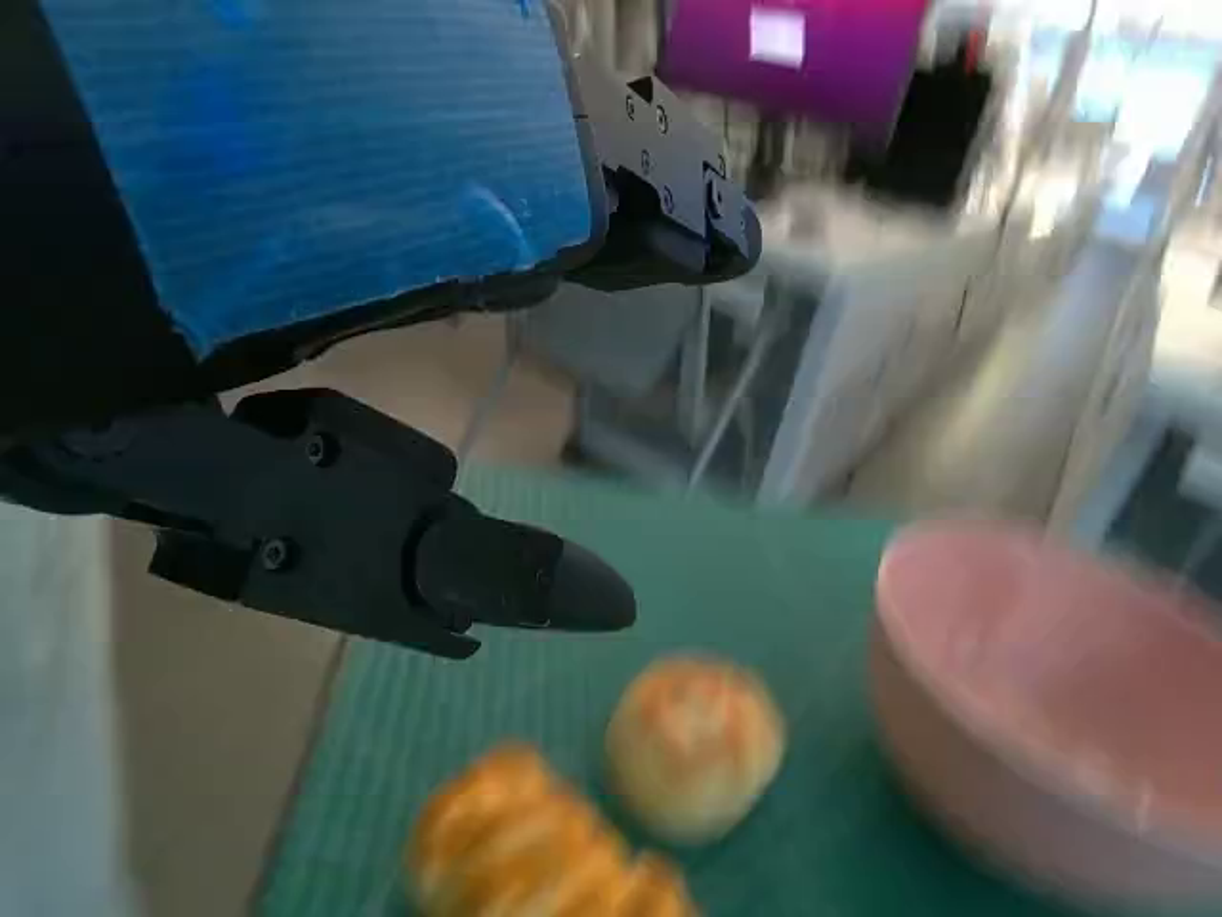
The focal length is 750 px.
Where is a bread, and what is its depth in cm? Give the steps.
Location: (697, 726)
Edge pixels: (632, 683), (753, 805)
Size in the image = √((753 - 632)² + (805 - 683)²) = 172 px
Actual size ≈ 6.9 cm
Depth = focal length · actual size / size in the image = 750 · 6.9 / 172 = 30.1 cm
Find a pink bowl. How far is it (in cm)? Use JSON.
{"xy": [1051, 679], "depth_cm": 41.5}
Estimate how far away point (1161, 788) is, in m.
0.35
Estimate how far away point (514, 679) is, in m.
0.37
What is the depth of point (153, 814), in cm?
27.7
